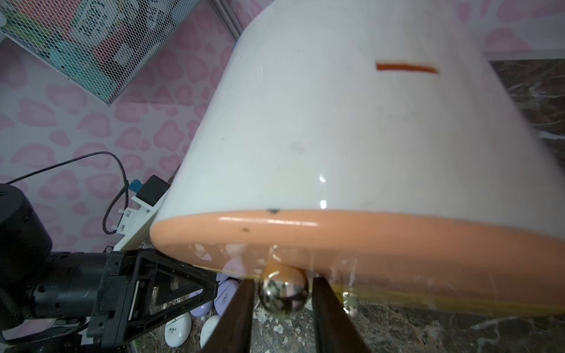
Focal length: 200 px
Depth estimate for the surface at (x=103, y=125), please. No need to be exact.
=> about 20in
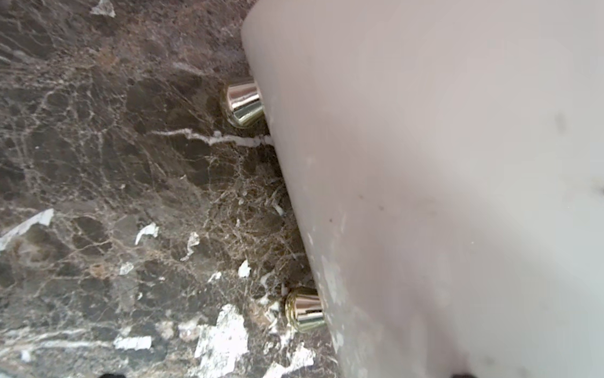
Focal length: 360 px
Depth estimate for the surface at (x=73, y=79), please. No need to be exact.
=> about 6in
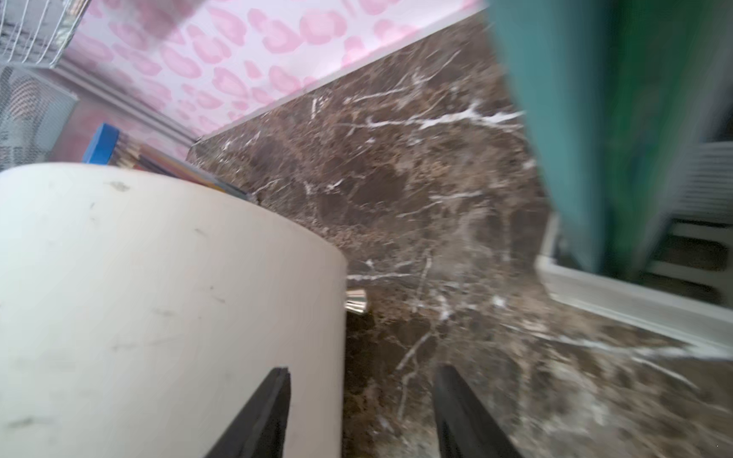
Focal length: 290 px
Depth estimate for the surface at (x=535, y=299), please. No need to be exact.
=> about 8in
